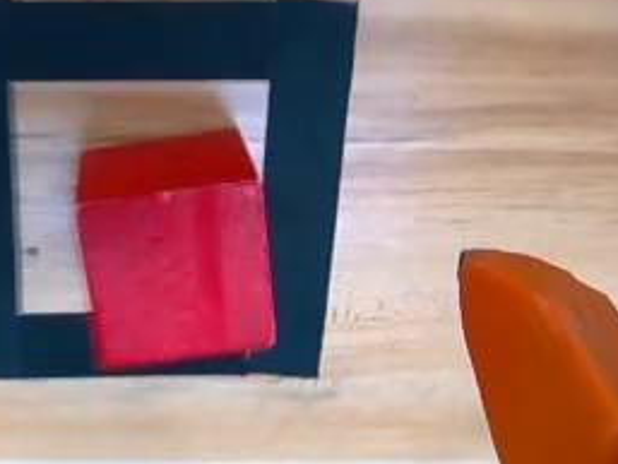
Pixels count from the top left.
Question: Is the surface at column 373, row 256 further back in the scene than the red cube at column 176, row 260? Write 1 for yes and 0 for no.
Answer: 1

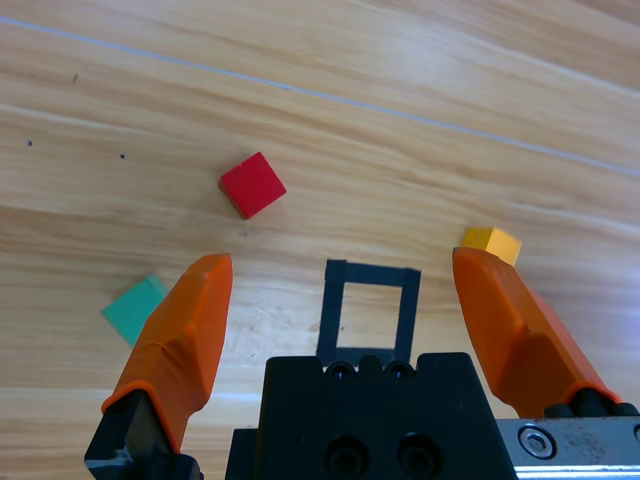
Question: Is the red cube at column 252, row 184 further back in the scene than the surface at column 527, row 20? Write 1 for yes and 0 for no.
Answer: 0

